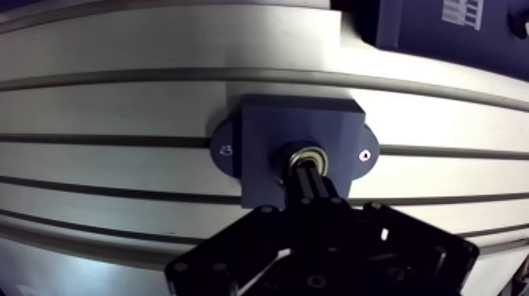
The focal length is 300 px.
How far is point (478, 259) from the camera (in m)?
0.263
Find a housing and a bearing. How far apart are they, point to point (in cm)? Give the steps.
Housing: at (297, 126), depth ≈ 18.0 cm
Bearing: at (305, 157), depth ≈ 17.8 cm
Difference across the image ≈ 1.9 cm
Depth difference = 18.0 − 17.8 = 0.2 cm
Straight-line distance = √(difference across the image² + depth difference²) = √(1.9² + 0.2²) = 1.9 cm
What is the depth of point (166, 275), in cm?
9.3
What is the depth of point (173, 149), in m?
0.217
